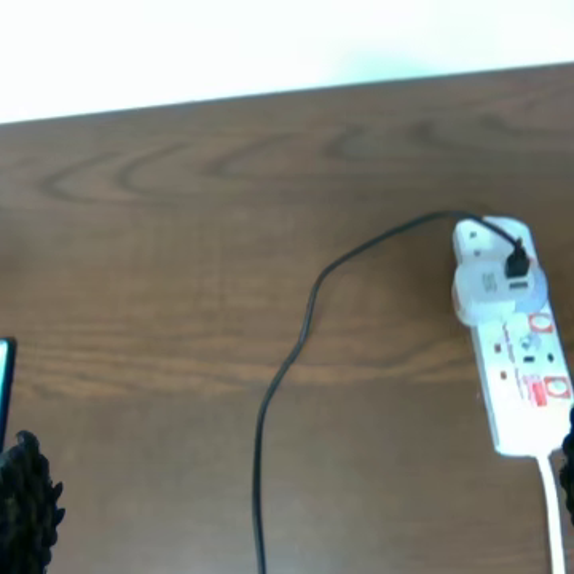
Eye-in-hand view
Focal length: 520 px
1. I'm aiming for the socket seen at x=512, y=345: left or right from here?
Right, judging by the image.
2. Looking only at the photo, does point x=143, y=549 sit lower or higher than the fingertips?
Point x=143, y=549 is lower in the photo.
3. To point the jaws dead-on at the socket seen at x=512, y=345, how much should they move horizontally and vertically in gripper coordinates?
To center the socket seen at x=512, y=345 on the tool axis, the gripper moves 17.8 centimeters to the right and 14.9 centimeters down.
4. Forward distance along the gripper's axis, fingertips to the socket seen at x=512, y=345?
About 29.3 centimeters.
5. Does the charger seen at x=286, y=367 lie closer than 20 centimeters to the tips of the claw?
no
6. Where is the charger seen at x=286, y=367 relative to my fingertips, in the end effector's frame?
You'd move 0.7 centimeters to the left, 18.8 centimeters down and 31.8 centimeters forward.
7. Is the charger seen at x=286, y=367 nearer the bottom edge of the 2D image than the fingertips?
No.
